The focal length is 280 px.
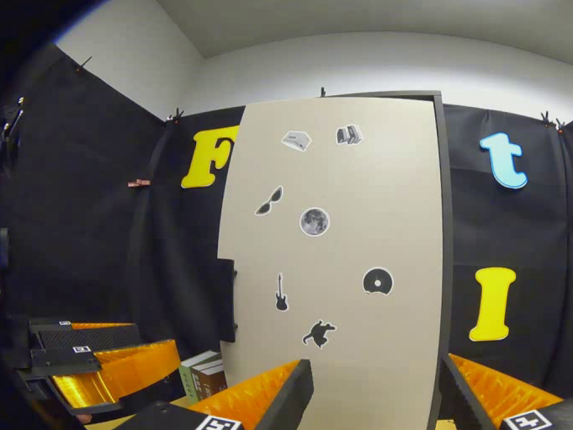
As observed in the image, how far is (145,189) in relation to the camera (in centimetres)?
119.6

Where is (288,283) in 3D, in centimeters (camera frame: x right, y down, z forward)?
(-0.1, 11.7, 40.2)

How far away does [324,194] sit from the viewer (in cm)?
42.2

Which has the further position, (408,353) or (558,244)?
(558,244)

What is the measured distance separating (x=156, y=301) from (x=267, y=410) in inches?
47.39

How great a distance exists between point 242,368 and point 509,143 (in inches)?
48.81

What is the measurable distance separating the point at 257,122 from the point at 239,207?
192mm

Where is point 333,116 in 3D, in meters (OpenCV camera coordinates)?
(0.075, -0.205, 0.460)

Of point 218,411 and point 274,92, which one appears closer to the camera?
point 218,411

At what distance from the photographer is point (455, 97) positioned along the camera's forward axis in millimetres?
965

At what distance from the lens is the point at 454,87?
3.214 feet

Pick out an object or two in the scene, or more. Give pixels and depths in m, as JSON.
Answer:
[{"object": "black vertical handle", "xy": [227, 299], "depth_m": 0.413}]

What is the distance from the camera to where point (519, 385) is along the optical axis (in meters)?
0.058

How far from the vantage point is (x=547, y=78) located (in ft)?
2.570

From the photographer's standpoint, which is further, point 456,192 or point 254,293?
point 456,192

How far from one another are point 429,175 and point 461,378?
0.366 meters

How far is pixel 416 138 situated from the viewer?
0.401 meters

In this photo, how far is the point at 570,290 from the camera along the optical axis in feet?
1.750
